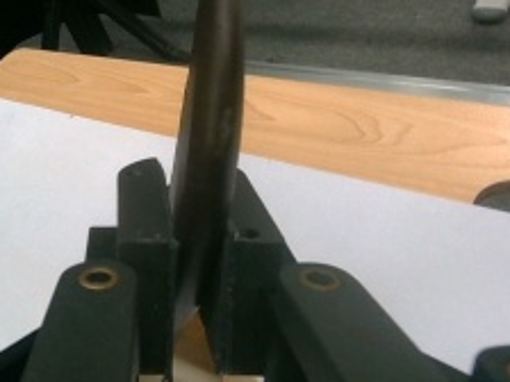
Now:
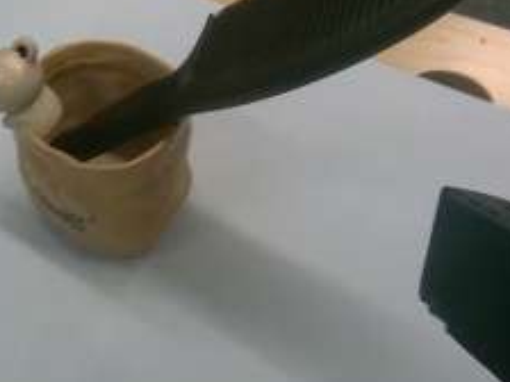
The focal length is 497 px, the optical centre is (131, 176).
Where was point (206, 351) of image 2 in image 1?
out of view
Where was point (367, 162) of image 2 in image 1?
[444, 325]
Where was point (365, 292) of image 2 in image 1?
out of view
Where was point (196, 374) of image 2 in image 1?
out of view
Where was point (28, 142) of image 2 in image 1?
out of view
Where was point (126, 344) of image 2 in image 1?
out of view
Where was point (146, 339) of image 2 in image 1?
out of view
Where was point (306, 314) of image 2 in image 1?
out of view
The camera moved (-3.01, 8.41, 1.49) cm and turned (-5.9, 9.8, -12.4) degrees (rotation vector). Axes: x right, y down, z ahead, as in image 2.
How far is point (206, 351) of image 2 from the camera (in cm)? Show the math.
Same point in image 1: out of view, so can't triangulate
Depth by eye ~ 21.8 cm
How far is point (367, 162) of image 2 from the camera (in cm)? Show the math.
Same point in image 1: (444, 325)
Lens distortion: small
Without the rotation = (444, 325) rotated by (5.9, -9.8, 12.4) degrees = (301, 309)
Parallax in y = 309 - 162 = 147 px
Pixels from centre = 309 - 176 = 133 px
Depth = (focal length * move down - pixels from centre * move ahead) / parallax = (497 * 8.41 - 133 * 1.49) / 147 = (4179.77 - 198.17) / 147 = 3981.6 / 147 = 27.1 cm
